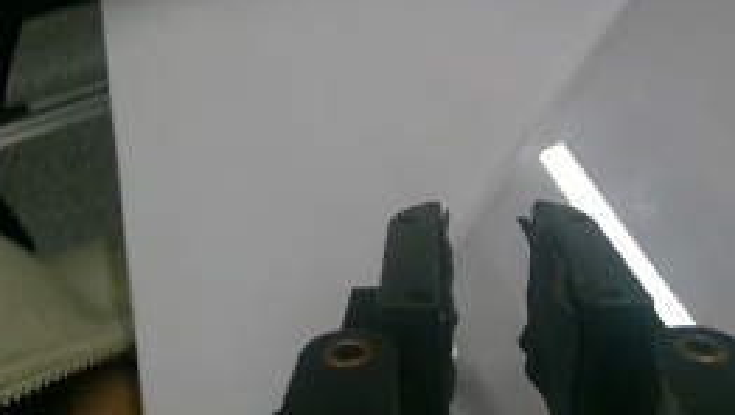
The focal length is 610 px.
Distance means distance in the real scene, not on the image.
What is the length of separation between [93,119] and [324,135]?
110.4cm

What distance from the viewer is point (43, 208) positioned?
107.1 cm

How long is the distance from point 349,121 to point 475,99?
1.47 inches

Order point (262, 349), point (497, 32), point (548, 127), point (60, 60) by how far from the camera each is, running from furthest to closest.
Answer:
point (60, 60)
point (497, 32)
point (548, 127)
point (262, 349)

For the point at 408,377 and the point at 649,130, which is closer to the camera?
the point at 408,377

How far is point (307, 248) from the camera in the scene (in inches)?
6.17

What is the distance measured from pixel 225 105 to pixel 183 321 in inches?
2.79

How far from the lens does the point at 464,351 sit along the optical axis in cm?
13.3

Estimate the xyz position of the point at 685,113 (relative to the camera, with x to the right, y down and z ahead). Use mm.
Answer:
(88, -26, 159)

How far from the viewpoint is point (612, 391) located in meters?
0.073

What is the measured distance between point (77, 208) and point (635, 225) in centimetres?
105.7

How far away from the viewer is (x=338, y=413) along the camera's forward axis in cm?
6.1

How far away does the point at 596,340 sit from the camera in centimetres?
7.2

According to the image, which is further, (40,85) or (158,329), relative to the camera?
(40,85)

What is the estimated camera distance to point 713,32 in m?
0.175

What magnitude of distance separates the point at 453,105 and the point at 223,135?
0.068 meters

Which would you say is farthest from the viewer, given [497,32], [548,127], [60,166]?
[60,166]

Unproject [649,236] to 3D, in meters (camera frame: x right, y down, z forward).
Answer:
(0.068, 0.007, 0.140)

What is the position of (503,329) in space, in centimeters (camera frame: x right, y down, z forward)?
(3.1, 2.7, 13.5)

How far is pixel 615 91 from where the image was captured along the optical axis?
16.8 centimetres

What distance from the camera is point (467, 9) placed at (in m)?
0.200

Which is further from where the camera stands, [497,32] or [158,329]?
[497,32]

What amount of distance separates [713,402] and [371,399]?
35 millimetres
